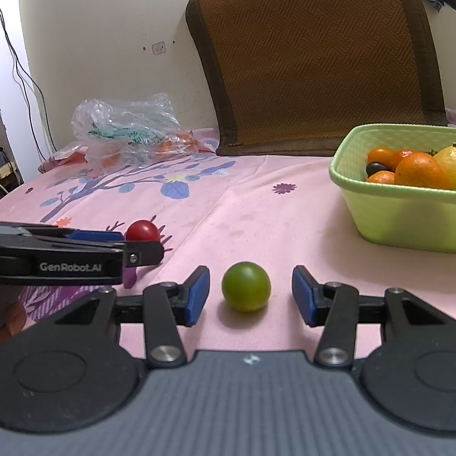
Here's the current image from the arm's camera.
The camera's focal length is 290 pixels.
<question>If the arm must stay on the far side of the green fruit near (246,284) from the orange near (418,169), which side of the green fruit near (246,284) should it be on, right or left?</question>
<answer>left</answer>
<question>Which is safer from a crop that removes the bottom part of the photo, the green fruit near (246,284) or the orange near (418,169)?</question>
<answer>the orange</answer>
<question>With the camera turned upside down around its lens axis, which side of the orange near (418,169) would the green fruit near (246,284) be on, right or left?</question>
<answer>right</answer>
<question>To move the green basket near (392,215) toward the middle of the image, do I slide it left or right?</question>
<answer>left</answer>
